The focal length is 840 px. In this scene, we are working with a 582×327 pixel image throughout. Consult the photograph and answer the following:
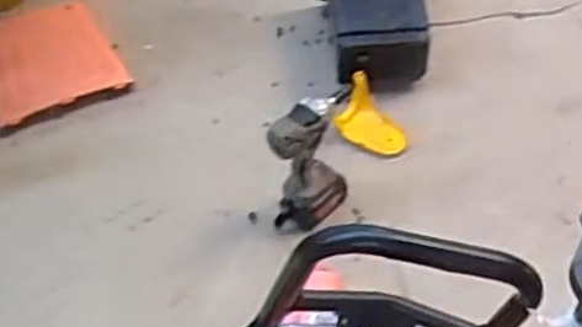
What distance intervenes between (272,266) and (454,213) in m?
0.36

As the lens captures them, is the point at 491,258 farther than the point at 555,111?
No

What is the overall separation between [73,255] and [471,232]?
708 millimetres

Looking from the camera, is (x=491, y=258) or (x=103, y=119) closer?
(x=491, y=258)

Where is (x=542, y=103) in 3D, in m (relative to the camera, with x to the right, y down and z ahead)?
(0.507, -0.120, 1.660)

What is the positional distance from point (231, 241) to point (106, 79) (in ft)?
1.63

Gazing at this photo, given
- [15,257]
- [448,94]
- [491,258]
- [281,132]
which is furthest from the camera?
[448,94]

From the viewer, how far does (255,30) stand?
74.51 inches

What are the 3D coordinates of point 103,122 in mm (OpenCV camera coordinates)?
(-371, -84, 1727)

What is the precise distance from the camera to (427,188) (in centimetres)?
157.9

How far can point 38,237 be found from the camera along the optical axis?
5.068 ft

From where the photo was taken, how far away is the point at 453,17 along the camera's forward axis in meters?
1.94

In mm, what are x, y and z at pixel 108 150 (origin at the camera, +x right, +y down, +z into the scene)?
(-350, -27, 1676)

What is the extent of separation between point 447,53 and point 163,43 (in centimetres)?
62.1

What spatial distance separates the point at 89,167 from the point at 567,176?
90.9 centimetres

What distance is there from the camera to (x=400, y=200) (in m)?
1.56

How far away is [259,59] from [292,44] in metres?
0.09

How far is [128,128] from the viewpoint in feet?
5.64

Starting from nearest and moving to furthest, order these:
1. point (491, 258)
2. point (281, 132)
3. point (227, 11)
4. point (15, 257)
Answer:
1. point (491, 258)
2. point (281, 132)
3. point (15, 257)
4. point (227, 11)

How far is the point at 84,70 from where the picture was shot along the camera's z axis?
5.888 ft

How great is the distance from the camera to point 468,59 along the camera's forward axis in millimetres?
1737

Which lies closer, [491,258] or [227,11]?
[491,258]

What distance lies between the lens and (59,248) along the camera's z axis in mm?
1531
